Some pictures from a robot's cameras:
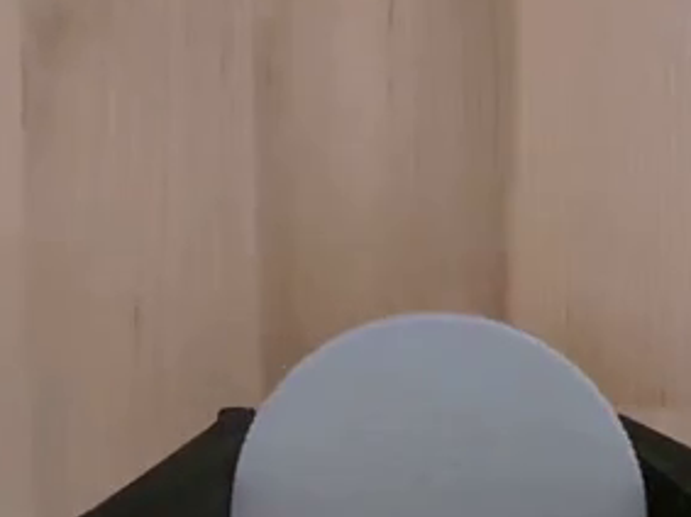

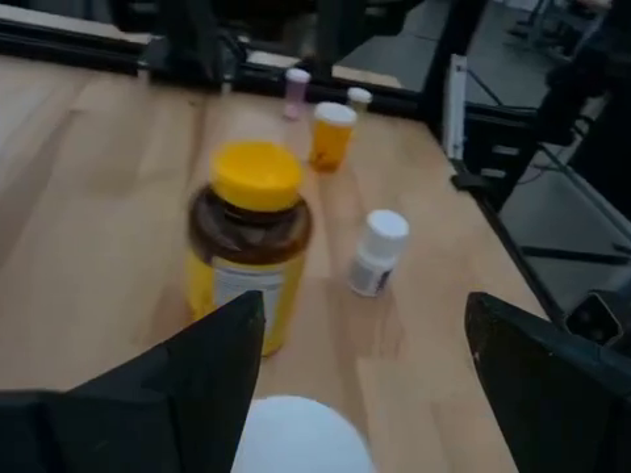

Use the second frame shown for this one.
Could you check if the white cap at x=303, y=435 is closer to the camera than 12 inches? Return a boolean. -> true
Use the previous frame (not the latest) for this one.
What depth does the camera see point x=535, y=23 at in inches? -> approximately 5.9 inches
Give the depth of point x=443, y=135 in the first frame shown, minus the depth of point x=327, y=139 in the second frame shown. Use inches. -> -12.9 inches
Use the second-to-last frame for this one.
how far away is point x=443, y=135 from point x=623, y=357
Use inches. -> approximately 2.1 inches
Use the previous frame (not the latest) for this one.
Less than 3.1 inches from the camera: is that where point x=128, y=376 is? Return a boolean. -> false
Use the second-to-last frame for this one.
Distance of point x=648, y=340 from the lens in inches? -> approximately 5.8 inches
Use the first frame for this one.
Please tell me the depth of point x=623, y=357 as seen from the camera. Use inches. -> approximately 5.8 inches
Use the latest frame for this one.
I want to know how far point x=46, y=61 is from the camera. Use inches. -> approximately 22.7 inches
